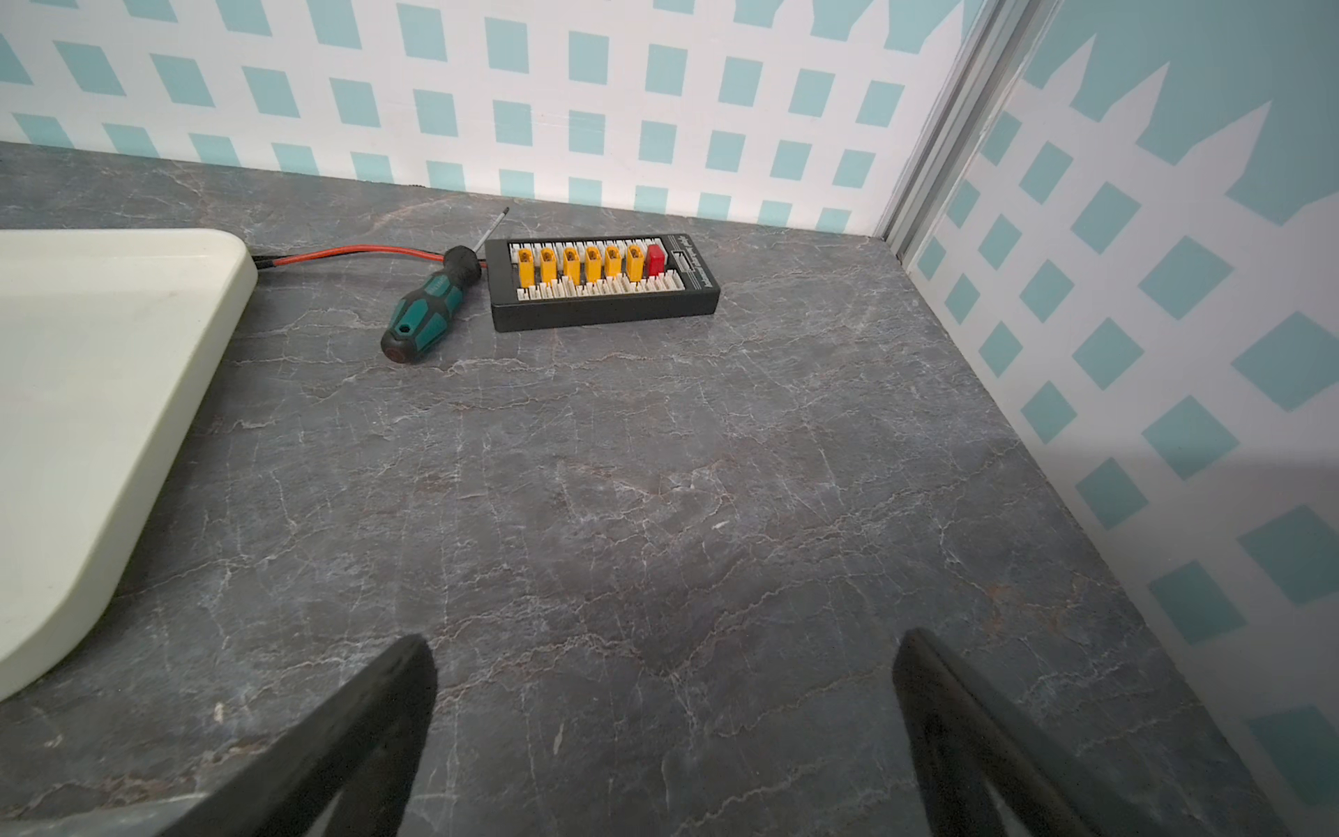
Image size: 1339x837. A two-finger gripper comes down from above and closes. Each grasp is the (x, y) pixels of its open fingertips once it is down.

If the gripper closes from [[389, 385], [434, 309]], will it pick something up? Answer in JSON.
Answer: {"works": false, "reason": "finger_hits_object"}

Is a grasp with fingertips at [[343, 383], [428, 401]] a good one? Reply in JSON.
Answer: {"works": false, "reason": "misses"}

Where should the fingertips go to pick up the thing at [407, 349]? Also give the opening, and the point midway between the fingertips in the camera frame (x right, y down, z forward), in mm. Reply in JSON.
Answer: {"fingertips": [[386, 317], [479, 329]], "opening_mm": 52, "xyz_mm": [-130, -44, 272]}

